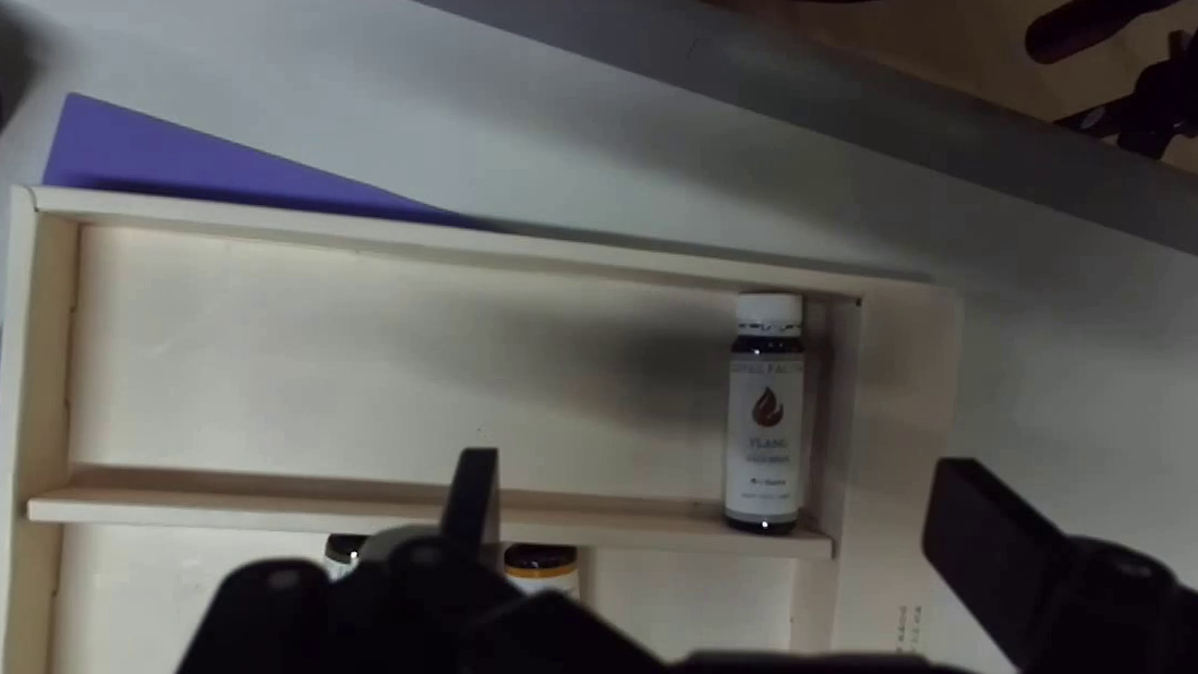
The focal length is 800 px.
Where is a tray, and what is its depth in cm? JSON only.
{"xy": [9, 452], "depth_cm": 21.9}
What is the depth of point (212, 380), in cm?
24.8
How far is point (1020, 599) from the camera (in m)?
0.129
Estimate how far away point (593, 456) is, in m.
0.272
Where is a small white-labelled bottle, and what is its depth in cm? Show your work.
Pixel: (766, 432)
Endpoints: (762, 533), (772, 294)
Size in the image = sqrt((772 - 762)**2 + (533 - 294)**2) = 239 px
True size ~ 8.1 cm
Distance from the camera = focal length * true size / size in the image = 800 * 8.1 / 239 = 27.1 cm
